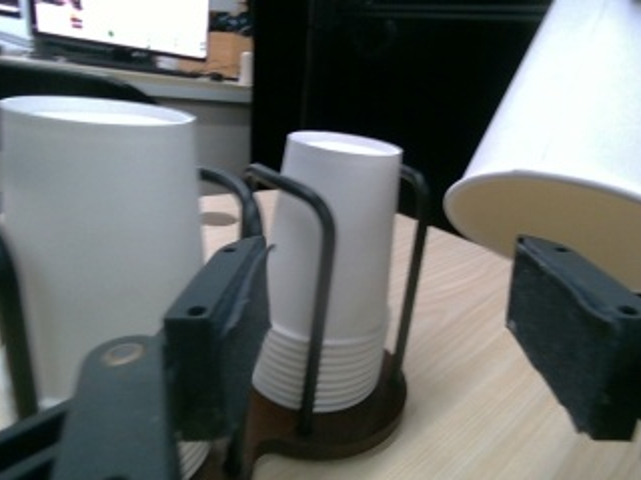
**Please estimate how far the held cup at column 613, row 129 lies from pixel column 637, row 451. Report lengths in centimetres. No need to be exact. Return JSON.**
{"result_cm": 22}

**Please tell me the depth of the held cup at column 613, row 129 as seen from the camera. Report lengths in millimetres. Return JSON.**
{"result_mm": 108}

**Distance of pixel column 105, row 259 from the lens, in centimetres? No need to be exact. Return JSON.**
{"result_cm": 13}

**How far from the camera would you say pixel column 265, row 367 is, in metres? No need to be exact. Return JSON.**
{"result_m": 0.22}

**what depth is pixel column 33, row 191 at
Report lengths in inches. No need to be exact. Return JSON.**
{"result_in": 5}

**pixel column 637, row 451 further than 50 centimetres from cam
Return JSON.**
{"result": false}

